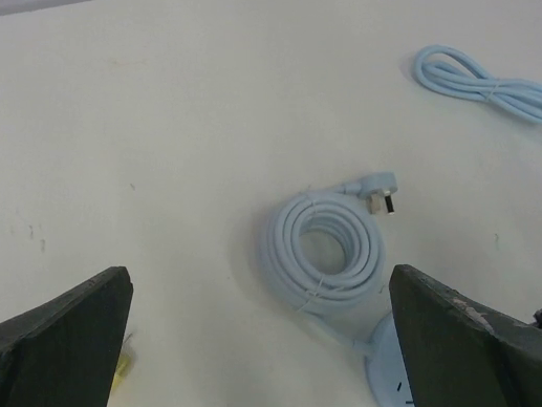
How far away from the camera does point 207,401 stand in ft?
1.146

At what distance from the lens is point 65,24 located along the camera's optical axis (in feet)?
1.529

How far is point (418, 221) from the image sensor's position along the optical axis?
1.455 ft

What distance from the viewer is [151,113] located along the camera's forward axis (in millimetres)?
441

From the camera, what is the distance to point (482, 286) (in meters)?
0.427

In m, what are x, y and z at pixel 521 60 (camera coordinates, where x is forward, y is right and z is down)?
(0.555, 0.304, -0.174)

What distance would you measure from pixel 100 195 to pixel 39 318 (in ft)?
1.050

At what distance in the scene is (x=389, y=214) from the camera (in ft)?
1.447

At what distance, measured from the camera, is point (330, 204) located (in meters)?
0.401

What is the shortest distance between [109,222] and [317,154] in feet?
0.679

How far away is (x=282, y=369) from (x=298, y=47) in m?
0.337

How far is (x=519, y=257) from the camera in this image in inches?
17.59

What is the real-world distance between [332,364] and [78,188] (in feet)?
0.882

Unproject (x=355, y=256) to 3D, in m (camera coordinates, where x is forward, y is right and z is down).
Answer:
(0.388, 0.073, 0.046)

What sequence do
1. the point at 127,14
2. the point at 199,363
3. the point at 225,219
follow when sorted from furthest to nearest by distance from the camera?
the point at 127,14
the point at 225,219
the point at 199,363

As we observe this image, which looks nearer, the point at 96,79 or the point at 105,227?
the point at 105,227

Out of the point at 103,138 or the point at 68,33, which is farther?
the point at 68,33

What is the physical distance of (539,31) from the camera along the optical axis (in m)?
0.581

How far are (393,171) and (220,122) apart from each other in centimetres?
18.1

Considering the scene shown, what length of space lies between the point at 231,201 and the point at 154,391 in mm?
173

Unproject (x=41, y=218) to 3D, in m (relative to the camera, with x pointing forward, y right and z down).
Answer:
(0.383, -0.196, 0.013)

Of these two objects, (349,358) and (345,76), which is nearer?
(349,358)

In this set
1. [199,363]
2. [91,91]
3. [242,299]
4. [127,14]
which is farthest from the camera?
[127,14]
